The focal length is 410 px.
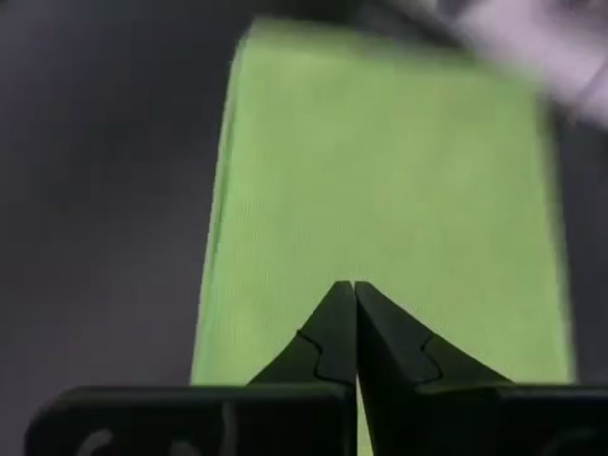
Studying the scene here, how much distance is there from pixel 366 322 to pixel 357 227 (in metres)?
0.14

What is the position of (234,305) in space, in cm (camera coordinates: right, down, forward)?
(-3.4, 3.8, 20.2)

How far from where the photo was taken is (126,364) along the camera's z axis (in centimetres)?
19.5

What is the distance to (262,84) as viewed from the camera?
241mm

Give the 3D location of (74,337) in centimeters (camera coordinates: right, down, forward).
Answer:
(-11.0, 5.2, 19.7)

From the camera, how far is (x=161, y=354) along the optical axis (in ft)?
0.65

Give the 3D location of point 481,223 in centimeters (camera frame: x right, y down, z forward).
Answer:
(10.1, -0.3, 22.9)

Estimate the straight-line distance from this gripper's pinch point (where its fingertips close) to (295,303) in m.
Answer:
0.10

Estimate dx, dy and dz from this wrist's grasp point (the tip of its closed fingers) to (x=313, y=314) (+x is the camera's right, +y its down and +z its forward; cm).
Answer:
(-1.1, -0.2, -2.5)

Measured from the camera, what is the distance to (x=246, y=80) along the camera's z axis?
0.24 meters

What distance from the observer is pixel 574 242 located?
235mm

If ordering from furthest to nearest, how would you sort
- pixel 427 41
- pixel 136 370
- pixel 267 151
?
pixel 427 41 > pixel 267 151 > pixel 136 370

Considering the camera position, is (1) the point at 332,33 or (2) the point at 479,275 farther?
(1) the point at 332,33

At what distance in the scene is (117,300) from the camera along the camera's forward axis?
20.4 cm

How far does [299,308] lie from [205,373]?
53mm

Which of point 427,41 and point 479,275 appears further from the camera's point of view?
point 427,41

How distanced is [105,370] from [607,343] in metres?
0.26

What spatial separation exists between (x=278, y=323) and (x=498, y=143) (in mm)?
170

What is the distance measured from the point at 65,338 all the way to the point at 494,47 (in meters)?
0.30

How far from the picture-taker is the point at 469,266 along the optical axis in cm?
22.1

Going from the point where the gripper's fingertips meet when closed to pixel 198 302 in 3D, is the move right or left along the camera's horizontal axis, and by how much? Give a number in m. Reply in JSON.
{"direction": "left", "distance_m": 0.066}

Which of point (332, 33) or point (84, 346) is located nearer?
point (84, 346)

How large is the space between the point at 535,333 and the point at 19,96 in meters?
0.31

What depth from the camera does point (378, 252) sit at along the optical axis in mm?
217

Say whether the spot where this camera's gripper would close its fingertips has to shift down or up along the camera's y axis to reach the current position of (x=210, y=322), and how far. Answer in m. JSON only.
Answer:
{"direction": "down", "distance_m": 0.026}

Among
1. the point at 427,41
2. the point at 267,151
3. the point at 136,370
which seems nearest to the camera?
the point at 136,370

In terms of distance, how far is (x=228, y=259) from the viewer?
8.23 inches
